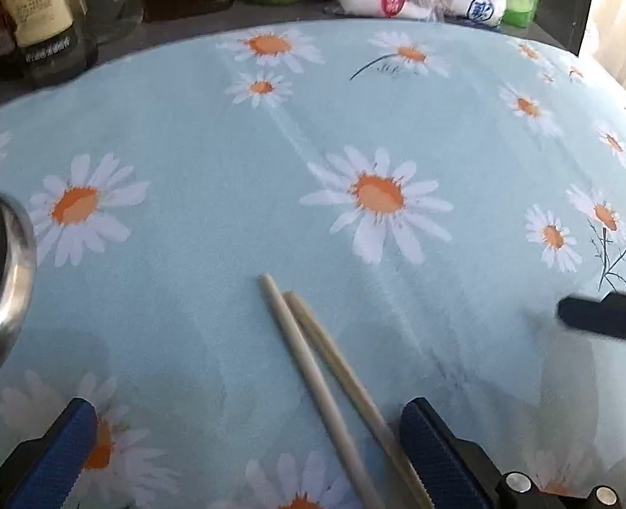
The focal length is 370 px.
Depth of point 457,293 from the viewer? About 14.3 centimetres from the camera.
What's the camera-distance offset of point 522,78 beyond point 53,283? That's about 15.5 centimetres.
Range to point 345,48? Around 23.1 centimetres.
